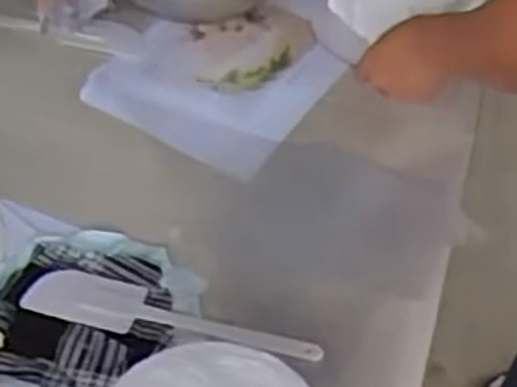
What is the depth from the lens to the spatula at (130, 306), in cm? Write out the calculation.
Opposite edges: (30, 285), (322, 360)
Physical size parallel to the image plane ~ 23.6 cm
Size in pixels = sqrt((322 - 30)**2 + (360 - 285)**2) = 301 px
Focal length ~ 920 px
Distance = focal length * physical size / size in pixels = 920 * 23.6 / 301 = 72.1 cm
